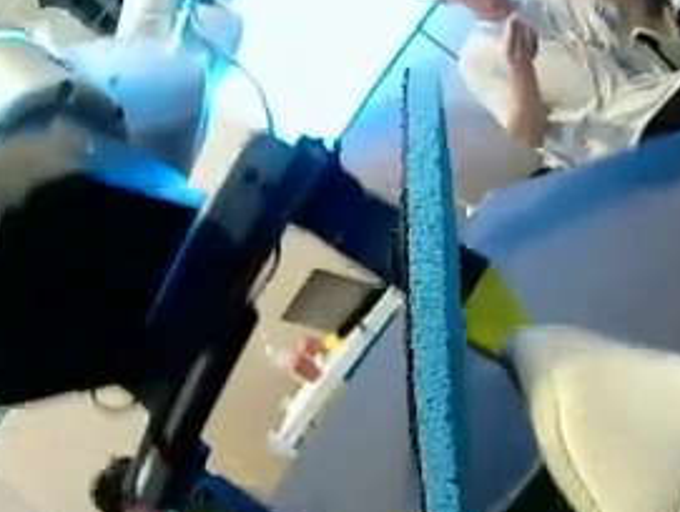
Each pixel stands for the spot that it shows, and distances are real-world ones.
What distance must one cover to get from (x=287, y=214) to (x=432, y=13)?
1819 millimetres

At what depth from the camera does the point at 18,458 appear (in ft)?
7.038

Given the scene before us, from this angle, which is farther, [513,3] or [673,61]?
[673,61]

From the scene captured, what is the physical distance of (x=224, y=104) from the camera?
226.3 centimetres

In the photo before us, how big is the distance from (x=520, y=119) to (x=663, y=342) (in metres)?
1.141

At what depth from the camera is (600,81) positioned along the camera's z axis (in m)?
1.172

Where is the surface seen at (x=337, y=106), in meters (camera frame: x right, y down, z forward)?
(-0.026, -0.568, 1.978)

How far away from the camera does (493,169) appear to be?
2057 millimetres

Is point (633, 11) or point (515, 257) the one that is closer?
point (515, 257)

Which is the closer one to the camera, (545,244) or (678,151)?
(678,151)

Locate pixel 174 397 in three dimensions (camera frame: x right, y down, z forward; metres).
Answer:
(-0.054, 0.043, 0.159)

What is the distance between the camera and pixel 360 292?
5.990 feet

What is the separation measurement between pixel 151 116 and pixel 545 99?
1.189 metres

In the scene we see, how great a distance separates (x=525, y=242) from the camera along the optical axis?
569 mm

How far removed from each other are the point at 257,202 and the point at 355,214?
27 mm

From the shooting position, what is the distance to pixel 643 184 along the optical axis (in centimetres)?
38.5

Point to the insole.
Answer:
(437, 385)

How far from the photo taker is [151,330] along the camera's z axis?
0.153m
